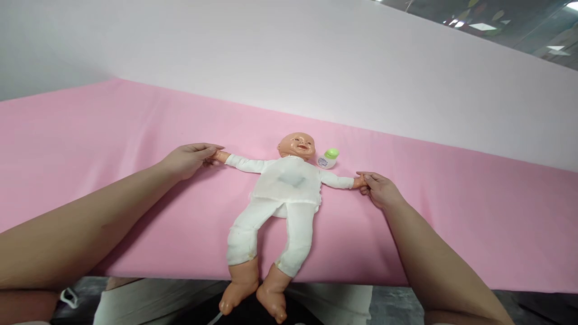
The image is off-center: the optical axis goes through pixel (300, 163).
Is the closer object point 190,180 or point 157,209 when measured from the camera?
point 157,209

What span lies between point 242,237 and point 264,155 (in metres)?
0.319

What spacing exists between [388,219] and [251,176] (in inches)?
15.83

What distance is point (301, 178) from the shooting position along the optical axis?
1.155ft

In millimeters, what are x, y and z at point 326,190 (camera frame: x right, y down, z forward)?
(79, 106, 421)

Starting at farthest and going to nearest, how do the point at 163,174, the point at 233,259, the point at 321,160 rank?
1. the point at 321,160
2. the point at 163,174
3. the point at 233,259

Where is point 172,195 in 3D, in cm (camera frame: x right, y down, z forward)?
(-29.9, 9.9, 33.0)

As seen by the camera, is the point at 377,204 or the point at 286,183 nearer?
the point at 286,183

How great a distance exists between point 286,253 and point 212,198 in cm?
23.6

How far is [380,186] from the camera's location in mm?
373

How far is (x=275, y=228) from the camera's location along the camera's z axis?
316mm

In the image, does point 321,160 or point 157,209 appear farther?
point 321,160

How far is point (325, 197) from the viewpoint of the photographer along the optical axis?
0.404m

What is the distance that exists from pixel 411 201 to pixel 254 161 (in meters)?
0.528

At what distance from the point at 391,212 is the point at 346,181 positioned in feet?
0.465

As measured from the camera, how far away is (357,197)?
43.0 centimetres

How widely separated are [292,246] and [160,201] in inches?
12.40

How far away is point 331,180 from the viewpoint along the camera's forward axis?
1.351 feet

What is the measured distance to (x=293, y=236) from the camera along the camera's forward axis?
0.256m

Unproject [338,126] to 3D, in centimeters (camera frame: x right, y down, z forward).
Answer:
(21.1, -26.7, 76.9)

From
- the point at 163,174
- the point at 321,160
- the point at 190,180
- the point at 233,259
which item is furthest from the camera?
the point at 321,160

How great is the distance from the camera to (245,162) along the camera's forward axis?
0.395m

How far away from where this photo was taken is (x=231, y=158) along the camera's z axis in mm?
380
